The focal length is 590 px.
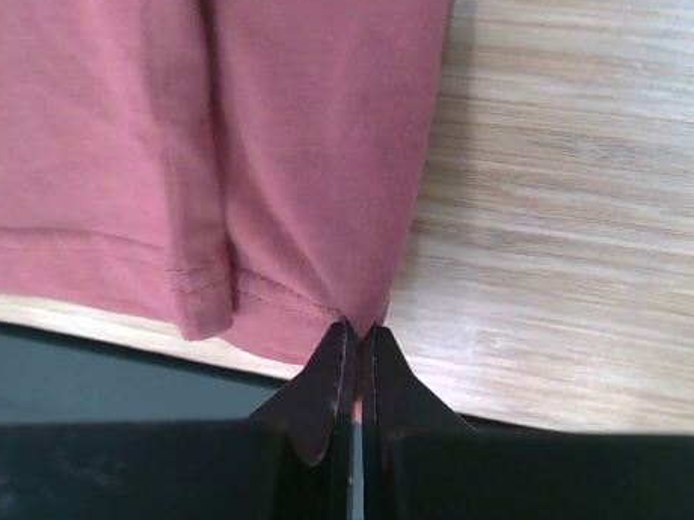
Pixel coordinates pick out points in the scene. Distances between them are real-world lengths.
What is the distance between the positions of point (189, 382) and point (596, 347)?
13.7 centimetres

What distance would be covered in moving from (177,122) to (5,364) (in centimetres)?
14.4

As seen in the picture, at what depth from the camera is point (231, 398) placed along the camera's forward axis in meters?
0.211

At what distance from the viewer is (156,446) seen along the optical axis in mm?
34

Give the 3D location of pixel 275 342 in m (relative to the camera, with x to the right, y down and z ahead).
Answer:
(-0.021, 0.025, 0.176)

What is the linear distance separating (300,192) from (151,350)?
0.321 feet

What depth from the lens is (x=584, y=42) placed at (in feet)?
0.411

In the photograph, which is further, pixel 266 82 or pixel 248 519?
pixel 266 82

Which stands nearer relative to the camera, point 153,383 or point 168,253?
point 168,253

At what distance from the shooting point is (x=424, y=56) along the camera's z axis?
132 millimetres

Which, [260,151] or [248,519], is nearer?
[248,519]

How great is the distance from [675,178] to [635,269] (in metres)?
0.026

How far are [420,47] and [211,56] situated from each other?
5.3 centimetres

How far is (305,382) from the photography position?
0.332 feet

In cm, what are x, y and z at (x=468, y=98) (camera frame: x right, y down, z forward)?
(2.9, -3.8, 13.8)

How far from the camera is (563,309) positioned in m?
0.160

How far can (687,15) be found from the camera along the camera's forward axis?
0.118 meters

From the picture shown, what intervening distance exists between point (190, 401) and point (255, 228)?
8.8 cm

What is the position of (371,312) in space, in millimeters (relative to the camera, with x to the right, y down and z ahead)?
(6, 13, 145)

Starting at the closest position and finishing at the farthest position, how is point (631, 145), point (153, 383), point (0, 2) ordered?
point (631, 145) < point (0, 2) < point (153, 383)

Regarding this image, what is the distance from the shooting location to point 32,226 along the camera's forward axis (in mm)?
194

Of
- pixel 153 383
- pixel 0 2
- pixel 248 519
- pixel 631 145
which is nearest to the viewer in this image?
pixel 248 519

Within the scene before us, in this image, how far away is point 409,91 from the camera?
136mm
